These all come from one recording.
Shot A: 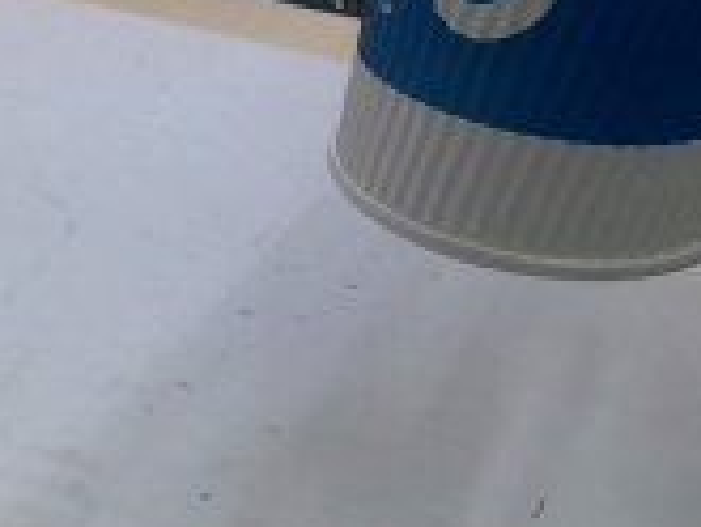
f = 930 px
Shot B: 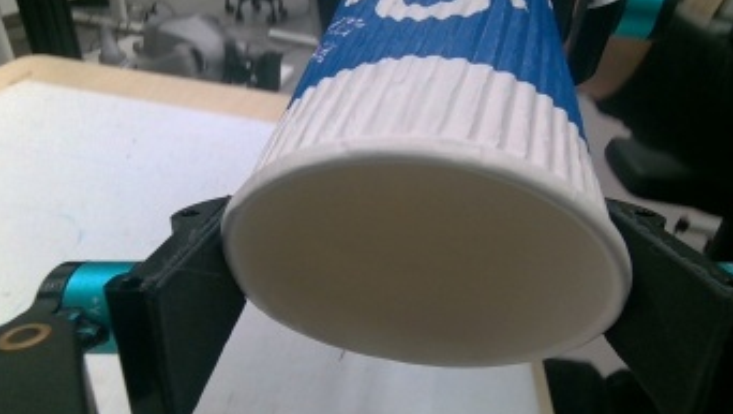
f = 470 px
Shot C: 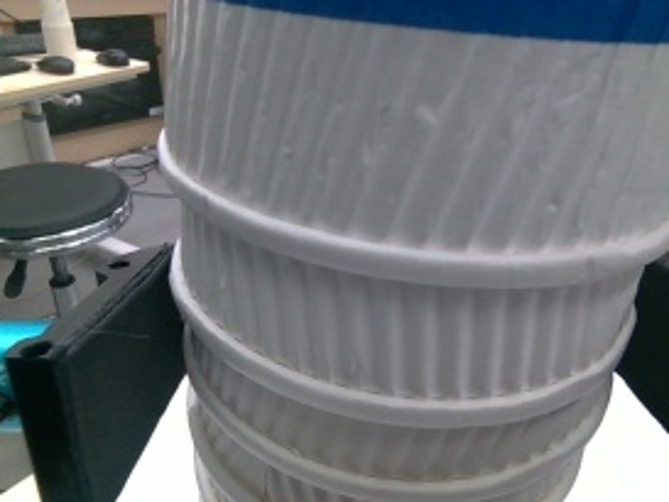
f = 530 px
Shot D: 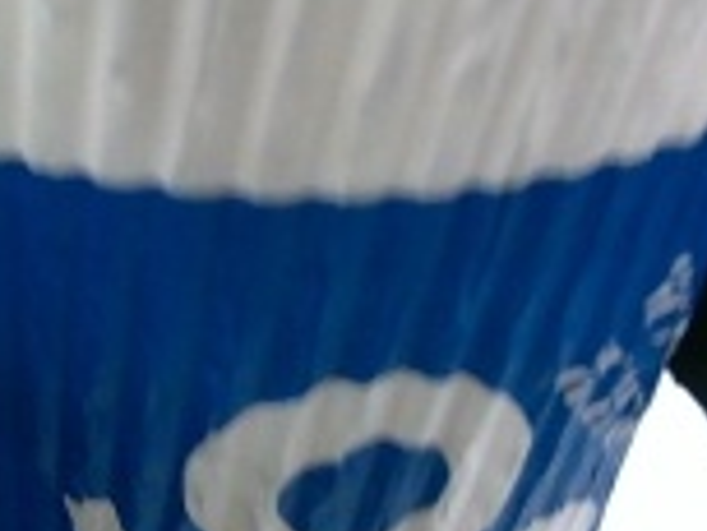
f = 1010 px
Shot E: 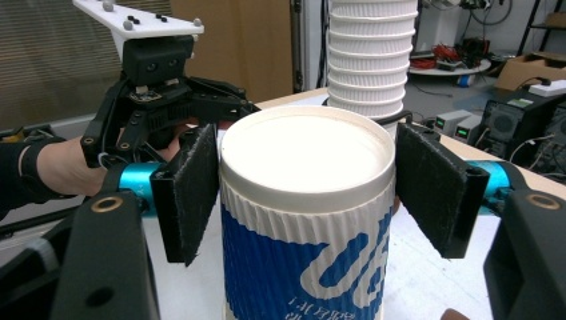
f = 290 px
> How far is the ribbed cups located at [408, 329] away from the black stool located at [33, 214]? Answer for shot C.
103.2 centimeters
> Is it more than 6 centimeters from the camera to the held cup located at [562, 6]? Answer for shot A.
yes
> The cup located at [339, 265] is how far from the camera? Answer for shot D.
6.0 centimeters
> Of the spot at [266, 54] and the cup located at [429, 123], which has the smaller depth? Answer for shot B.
the cup located at [429, 123]
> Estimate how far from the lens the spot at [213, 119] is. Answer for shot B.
48.0 centimeters
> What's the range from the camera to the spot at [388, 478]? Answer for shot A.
26.5 centimeters
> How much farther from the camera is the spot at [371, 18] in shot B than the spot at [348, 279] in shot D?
3.7 centimeters
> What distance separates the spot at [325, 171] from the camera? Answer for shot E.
8.7 centimeters
